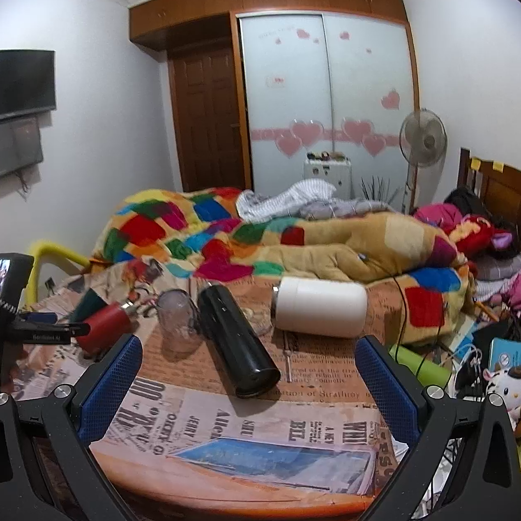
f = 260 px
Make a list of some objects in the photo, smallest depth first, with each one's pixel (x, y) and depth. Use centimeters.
black bottle: [248, 365], 28.8 cm
white bottle: [335, 309], 33.9 cm
colorful patchwork blanket: [422, 304], 51.1 cm
colorful patchwork blanket: [202, 233], 96.0 cm
electric fan: [423, 138], 123.7 cm

